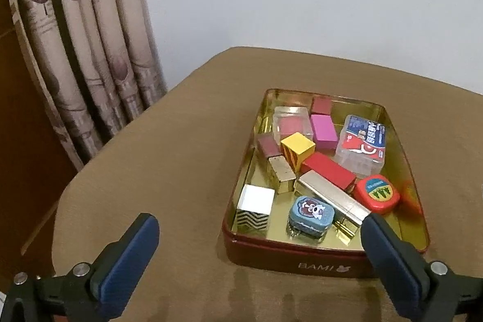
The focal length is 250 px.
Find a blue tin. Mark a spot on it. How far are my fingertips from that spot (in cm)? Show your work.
Where the fingertips would meet: at (257, 207), depth ≈ 13.1 cm
Blue tin: at (310, 213), depth ≈ 21.8 cm
Ahead = object depth - fingertip depth = 21.8 - 13.1 = 8.7 cm
Right of the fingertips ≈ 4.8 cm
Down from the fingertips ≈ 3.0 cm
Straight-line distance = sqrt(ahead^2 + right^2 + down^2) = sqrt(8.7^2 + 4.8^2 + 3.0^2) = 10.4 cm
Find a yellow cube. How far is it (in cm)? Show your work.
Position in the image: (298, 145)
Edge pixels: (285, 158), (314, 143)
Span in pixels = sqrt((314 - 285)^2 + (158 - 143)^2) = 33 px
Actual span ≈ 3.8 cm
Distance = focal length * actual span / span in pixels = 250 * 3.8 / 33 = 28.8 cm
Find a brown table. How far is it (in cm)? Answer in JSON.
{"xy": [164, 177], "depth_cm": 28.6}
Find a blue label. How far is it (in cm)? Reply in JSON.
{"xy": [364, 145], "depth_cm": 28.2}
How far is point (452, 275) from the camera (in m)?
0.06
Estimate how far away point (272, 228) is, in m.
0.23
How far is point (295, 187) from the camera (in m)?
0.26
